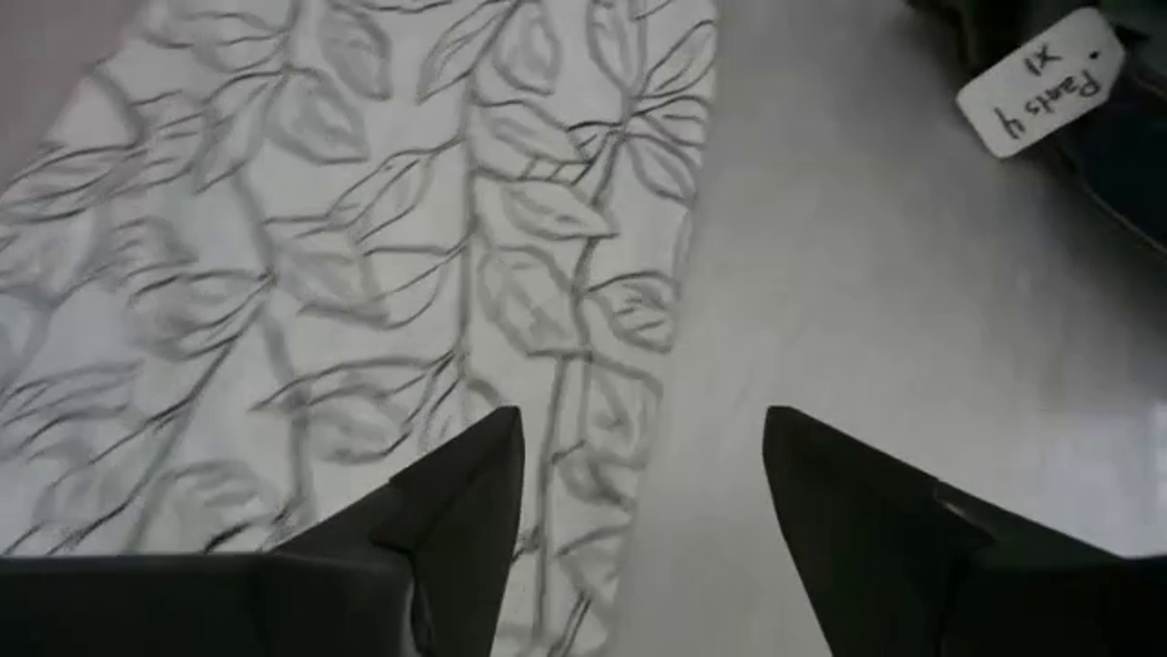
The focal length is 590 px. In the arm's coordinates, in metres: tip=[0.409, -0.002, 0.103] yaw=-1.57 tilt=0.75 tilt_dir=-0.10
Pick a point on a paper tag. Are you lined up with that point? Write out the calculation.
Paper tag: at (1040, 83)
Spot straight below the gripper: (594, 503)
Error right in the picture ~ 0.176 m
Error up in the picture ~ 0.158 m
Picture right, in the arm's axes = (cos(yaw), sin(yaw)) = (cos(-1.57), sin(-1.57)) = (0.001, -1.000)
Picture up, in the arm's axes = (-sin(yaw), cos(yaw)) = (1.000, 0.001)
Move = error right * picture right + error up * picture up = 0.176 * (0.001, -1.000) + 0.158 * (1.000, 0.001) = (0.158, -0.176) m
New position = tip + move = (0.409, -0.002) + (0.158, -0.176) = (0.567, -0.178) m
Distance to move = sqrt(0.158**2 + (-0.176)**2) = 0.237 m
Lined up (within 0.02 m)? 0.237 >= 0.02, so no
